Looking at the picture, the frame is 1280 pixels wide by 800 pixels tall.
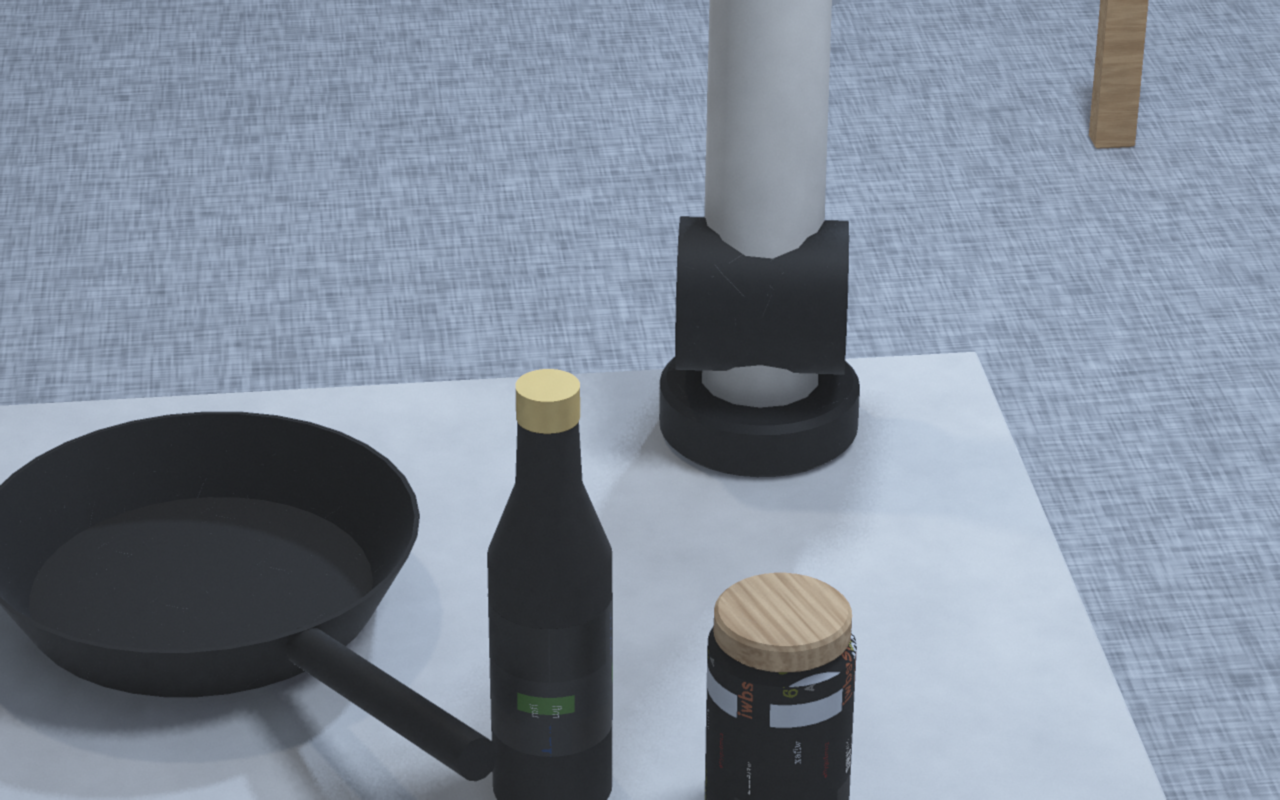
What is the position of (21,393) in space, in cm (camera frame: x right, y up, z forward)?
(-67.9, 0.7, 344.2)

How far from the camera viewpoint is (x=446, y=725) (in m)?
1.491

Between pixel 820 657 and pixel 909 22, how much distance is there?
2.939 meters

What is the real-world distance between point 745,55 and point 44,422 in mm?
476

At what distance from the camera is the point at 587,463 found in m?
1.832

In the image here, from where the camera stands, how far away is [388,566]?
169.9 centimetres

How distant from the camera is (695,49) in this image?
13.915ft

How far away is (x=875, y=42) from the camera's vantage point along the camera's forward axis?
4264 mm

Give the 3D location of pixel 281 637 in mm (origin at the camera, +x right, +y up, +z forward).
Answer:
(-183, -121, 1599)

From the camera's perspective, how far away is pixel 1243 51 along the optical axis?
424.3 cm

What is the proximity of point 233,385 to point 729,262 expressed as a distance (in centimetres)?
175.3

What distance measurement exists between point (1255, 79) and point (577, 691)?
284.8 cm

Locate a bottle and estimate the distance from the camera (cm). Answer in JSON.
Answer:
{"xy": [550, 611], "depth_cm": 147.9}

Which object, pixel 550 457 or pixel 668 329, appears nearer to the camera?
pixel 550 457

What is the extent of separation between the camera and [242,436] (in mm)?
1790

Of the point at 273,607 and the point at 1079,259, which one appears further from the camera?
the point at 1079,259

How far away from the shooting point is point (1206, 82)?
13.637ft

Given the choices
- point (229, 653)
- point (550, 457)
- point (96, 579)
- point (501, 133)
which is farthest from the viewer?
point (501, 133)
